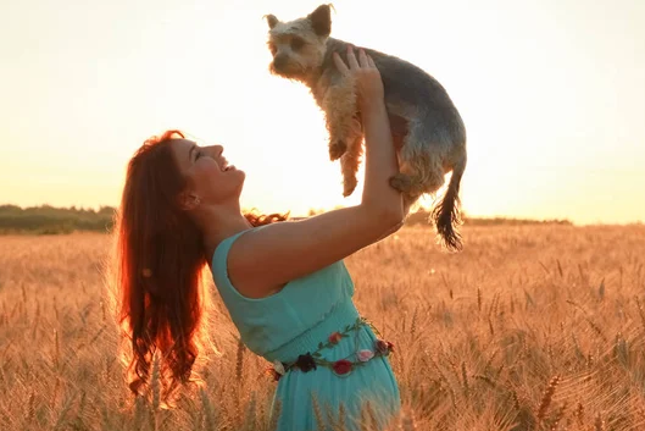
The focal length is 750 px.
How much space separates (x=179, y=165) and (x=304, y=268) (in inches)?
28.4

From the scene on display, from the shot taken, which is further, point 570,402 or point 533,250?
point 533,250

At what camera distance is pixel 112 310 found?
374cm

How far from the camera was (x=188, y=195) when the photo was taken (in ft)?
9.45

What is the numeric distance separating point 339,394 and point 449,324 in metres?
2.31

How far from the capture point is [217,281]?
107 inches

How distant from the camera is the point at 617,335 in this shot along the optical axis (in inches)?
137

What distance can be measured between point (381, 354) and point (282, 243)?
2.01ft

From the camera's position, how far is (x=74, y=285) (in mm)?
8964

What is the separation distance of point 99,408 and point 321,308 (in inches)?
32.7

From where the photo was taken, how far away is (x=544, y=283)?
21.0 ft

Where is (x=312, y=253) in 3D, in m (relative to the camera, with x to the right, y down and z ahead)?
(-0.03, 0.13, 2.51)

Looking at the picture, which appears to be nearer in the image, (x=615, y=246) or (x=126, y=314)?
(x=126, y=314)

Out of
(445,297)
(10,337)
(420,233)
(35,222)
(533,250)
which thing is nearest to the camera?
(10,337)

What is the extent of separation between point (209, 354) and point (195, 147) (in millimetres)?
1138

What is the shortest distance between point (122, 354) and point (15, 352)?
1.10 metres

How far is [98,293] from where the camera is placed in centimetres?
717

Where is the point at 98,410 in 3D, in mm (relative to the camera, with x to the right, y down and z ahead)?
(-735, 640, 2468)

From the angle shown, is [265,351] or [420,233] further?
[420,233]

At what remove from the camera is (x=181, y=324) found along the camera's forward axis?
10.1 feet

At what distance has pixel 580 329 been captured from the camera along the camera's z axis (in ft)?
13.7

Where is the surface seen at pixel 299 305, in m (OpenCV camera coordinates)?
(-0.08, 0.32, 2.69)

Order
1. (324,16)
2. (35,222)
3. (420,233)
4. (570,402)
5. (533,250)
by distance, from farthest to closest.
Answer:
(35,222)
(420,233)
(533,250)
(324,16)
(570,402)
